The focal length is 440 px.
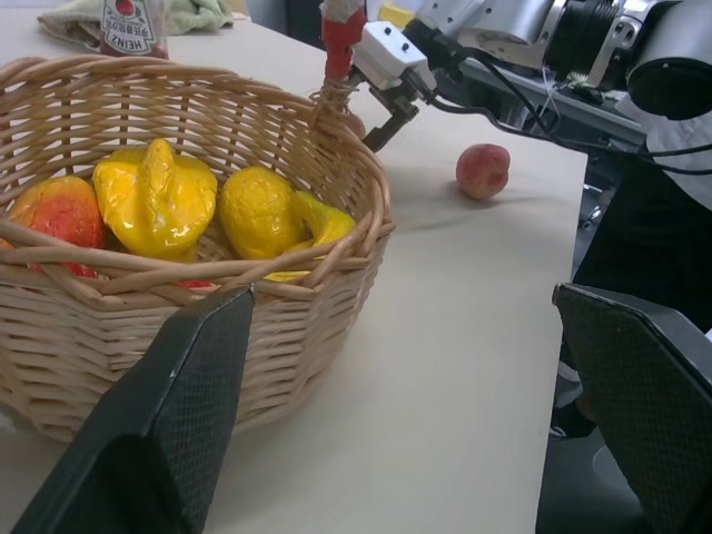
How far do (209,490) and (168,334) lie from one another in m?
0.026

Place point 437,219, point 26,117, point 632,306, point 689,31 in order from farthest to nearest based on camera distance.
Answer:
1. point 437,219
2. point 689,31
3. point 26,117
4. point 632,306

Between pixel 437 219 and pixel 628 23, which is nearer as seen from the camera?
pixel 628 23

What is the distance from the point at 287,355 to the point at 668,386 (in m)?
0.136

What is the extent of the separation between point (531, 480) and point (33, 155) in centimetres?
31.6

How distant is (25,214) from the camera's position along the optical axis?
0.707 feet

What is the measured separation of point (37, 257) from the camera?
116 mm

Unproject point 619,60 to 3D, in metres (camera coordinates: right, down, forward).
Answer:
(0.202, -0.161, 0.333)

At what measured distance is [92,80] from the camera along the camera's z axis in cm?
23.4

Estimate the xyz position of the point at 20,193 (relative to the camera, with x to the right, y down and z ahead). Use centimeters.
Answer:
(-17.9, -4.1, 23.0)

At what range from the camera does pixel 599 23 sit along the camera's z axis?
0.327 metres

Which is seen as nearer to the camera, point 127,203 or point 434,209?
point 127,203

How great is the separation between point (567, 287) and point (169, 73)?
25.9 centimetres

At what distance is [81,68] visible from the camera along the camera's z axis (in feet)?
0.733

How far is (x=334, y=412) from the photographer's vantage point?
0.737 feet

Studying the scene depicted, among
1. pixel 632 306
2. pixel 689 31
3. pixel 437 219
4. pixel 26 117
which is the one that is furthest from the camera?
pixel 437 219

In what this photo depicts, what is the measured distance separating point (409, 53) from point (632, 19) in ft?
0.546

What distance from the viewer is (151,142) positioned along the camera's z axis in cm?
26.5

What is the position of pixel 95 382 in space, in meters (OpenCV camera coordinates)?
(-0.093, 0.040, 0.155)

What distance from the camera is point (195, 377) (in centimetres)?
6.8

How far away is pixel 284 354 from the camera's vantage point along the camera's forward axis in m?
0.175

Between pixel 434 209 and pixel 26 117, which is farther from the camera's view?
pixel 434 209

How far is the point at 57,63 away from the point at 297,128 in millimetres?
130
